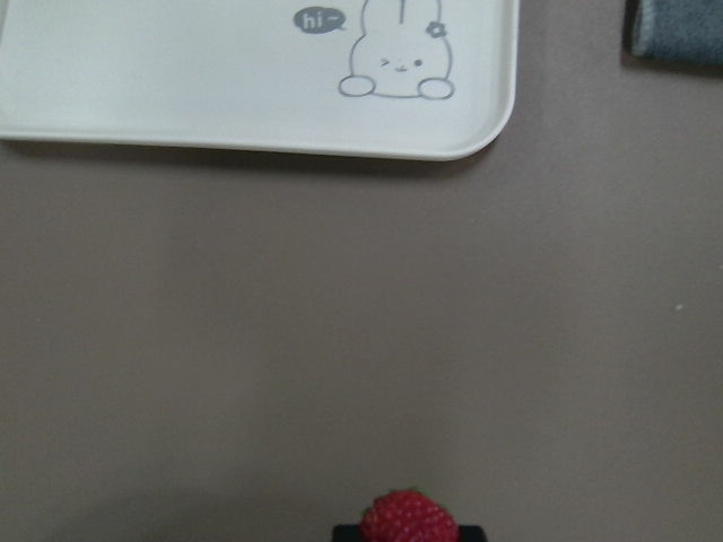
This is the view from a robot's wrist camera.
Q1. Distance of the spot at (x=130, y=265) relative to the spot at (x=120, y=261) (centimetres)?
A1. 0.6 cm

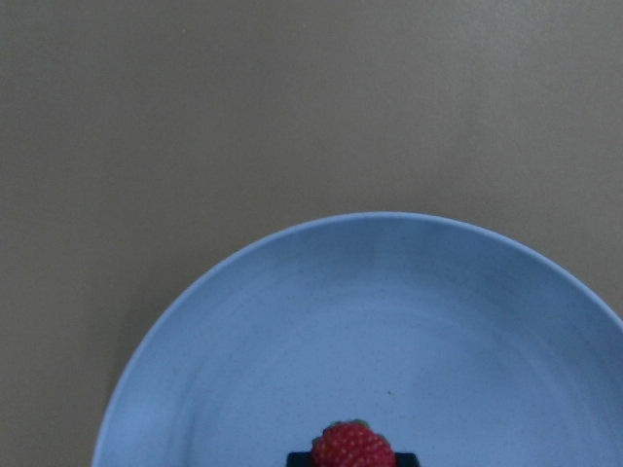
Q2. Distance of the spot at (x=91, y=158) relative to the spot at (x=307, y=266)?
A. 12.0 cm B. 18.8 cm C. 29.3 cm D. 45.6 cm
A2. A. 12.0 cm

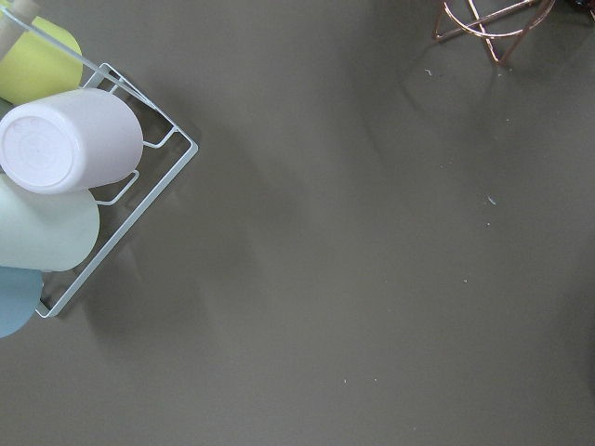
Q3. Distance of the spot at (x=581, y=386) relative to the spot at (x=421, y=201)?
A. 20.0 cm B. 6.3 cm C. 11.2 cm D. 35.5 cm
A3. A. 20.0 cm

